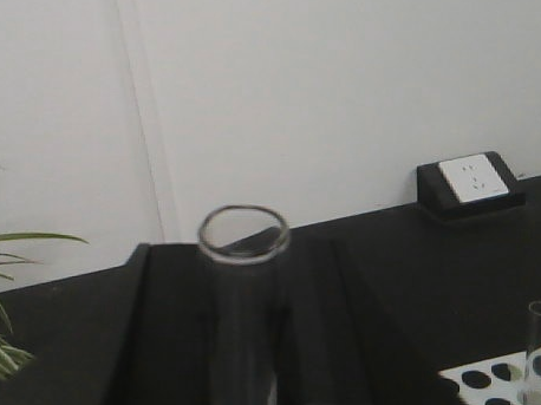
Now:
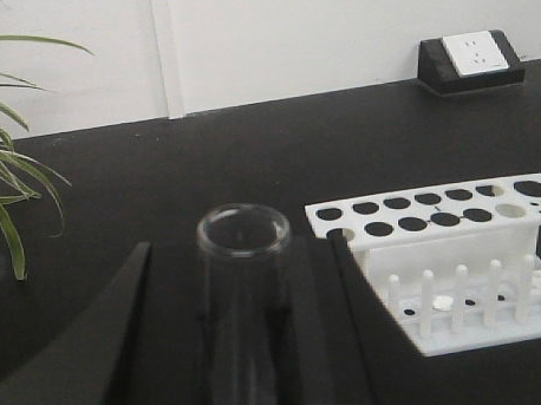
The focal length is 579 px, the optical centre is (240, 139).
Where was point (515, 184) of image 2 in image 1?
[532, 363]
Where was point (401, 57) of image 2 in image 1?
[399, 182]
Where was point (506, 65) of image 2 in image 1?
[505, 189]
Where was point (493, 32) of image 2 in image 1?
[488, 154]
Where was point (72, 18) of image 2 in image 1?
[69, 172]
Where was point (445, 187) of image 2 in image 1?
[462, 368]
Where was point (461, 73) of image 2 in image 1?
[461, 200]
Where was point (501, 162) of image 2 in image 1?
[514, 306]
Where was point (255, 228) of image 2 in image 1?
on the gripper
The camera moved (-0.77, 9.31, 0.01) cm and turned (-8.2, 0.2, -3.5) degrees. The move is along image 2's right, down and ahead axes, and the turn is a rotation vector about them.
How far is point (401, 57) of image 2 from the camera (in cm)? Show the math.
Same point in image 1: (399, 182)
Lens distortion: small
With the camera's turn undone = (399, 182) rotated by (8.2, -0.2, 3.5) degrees = (396, 109)
Shift in y = 109 − 57 = 52 px
Pixels from centre = 109 − 139 = -30 px
Depth = (focal length × move down − pixels from centre × move ahead) / shift = (579 × 9.31 − (-30) × 0.01) / 52 = (5390.49 − (-0.3)) / 52 = 5390.79 / 52 = 103.7 cm
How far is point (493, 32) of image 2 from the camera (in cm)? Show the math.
Same point in image 1: (488, 154)
Lens distortion: small
With the camera's turn undone = (488, 154) rotated by (8.2, -0.2, 3.5) degrees = (488, 86)
Shift in y = 86 − 32 = 54 px
Pixels from centre = 86 − 139 = -53 px
Depth = (focal length × move down − pixels from centre × move ahead) / shift = (579 × 9.31 − (-53) × 0.01) / 54 = (5390.49 − (-0.53)) / 54 = 5391.02 / 54 = 99.8 cm
